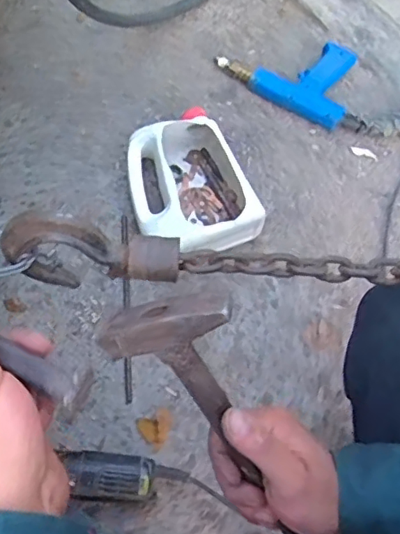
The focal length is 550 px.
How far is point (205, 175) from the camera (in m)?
0.830
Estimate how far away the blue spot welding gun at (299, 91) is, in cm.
98.0
